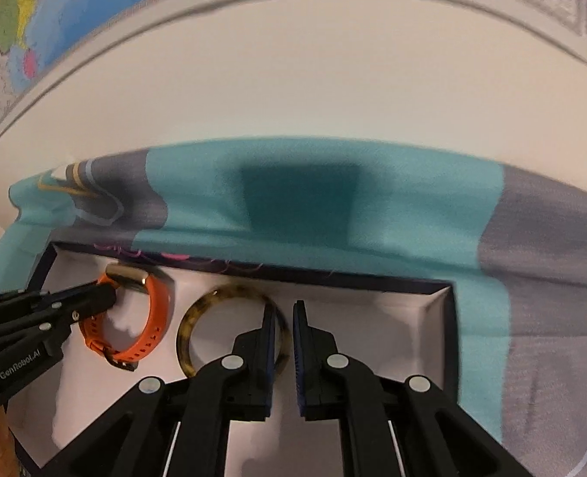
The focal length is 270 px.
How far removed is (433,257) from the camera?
16.6 cm

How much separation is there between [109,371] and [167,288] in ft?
0.236

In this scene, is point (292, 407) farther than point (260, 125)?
No

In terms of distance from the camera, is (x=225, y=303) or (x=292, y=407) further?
(x=225, y=303)

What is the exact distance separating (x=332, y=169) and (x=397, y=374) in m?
0.120

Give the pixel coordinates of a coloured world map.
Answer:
(21, 12)

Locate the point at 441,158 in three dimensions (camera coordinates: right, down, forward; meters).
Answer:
(0.089, -0.049, 0.137)

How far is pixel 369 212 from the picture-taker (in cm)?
16.5

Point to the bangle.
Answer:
(189,328)

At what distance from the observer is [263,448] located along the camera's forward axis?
3.81 inches

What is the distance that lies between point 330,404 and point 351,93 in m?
0.145

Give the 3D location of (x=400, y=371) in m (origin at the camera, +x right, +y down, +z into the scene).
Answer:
(0.054, 0.065, 0.111)

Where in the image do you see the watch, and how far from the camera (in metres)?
(155, 323), 0.127 metres

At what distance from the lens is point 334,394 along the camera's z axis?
65mm

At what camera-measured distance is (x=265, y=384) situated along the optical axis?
0.068m

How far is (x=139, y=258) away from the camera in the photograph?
141 millimetres

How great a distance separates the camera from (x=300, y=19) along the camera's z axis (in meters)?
0.100

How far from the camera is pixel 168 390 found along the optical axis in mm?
60

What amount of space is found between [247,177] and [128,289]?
0.114 metres

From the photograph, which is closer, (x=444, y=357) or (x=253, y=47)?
(x=444, y=357)
